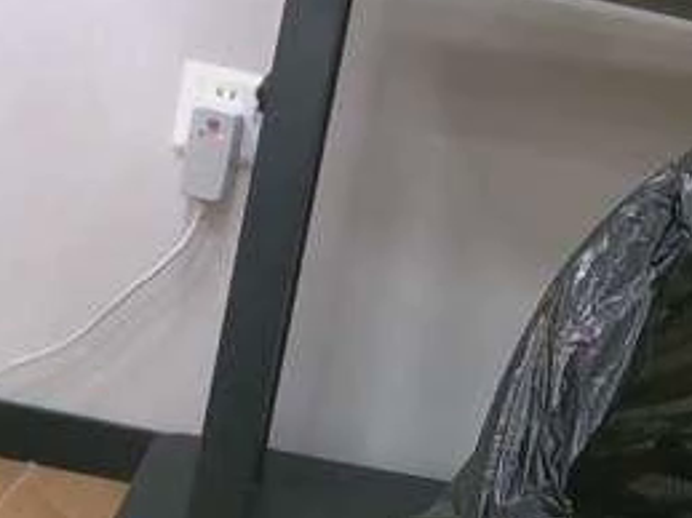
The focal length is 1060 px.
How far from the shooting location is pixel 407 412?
3.457 ft

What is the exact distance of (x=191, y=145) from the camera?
0.987 meters

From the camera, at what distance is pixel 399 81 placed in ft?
3.241

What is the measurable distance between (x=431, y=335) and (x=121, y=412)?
0.325m

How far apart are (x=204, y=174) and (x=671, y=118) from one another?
43.9 centimetres

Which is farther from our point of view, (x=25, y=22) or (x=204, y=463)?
(x=25, y=22)

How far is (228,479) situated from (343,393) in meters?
0.332

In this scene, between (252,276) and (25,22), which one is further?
(25,22)

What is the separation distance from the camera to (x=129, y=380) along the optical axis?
3.517 feet

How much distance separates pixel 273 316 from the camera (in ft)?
2.386

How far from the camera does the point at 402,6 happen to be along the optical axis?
0.973m

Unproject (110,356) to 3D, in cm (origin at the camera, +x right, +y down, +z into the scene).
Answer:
(-23.3, 9.9, 106.8)

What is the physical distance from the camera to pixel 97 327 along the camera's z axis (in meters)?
1.063

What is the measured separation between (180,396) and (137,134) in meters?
0.264

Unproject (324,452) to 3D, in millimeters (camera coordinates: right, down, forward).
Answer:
(-20, 198, 1067)

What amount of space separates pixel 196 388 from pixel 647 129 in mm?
509

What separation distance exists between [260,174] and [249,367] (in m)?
0.132

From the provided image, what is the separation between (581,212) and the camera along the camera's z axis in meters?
0.996

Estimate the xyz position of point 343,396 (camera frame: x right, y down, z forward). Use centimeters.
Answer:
(-0.1, 13.9, 105.5)

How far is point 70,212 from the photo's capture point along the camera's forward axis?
1039 millimetres
